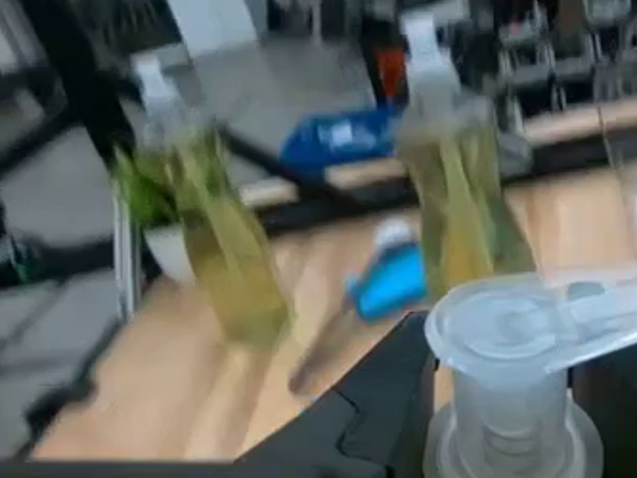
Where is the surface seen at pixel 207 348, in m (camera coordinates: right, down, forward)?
(-0.096, 0.099, 0.584)

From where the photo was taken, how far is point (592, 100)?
2.167 meters

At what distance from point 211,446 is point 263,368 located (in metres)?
0.081

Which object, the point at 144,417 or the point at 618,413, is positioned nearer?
the point at 618,413

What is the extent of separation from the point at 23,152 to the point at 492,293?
89.1 cm

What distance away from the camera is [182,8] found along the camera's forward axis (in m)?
5.652

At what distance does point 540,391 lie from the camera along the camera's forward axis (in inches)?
2.91

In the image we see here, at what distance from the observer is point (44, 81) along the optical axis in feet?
2.866

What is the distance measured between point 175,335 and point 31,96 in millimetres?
451

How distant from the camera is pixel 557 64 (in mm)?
2126

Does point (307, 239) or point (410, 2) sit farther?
point (307, 239)

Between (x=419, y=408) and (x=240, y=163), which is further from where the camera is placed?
(x=240, y=163)

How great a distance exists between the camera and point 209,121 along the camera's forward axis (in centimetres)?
50.6

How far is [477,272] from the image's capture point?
358 millimetres

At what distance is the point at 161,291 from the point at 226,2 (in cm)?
533.9

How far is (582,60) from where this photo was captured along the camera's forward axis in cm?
209.6

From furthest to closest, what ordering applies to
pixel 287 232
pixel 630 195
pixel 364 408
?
pixel 287 232 > pixel 630 195 > pixel 364 408

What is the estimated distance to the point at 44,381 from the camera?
2290mm

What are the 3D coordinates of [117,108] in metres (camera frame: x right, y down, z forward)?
(-0.205, -0.138, 0.693)

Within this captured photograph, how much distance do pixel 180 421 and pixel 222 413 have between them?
0.035m

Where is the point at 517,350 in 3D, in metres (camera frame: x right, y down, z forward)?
(0.025, 0.014, 0.075)

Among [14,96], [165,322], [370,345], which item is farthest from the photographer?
[14,96]
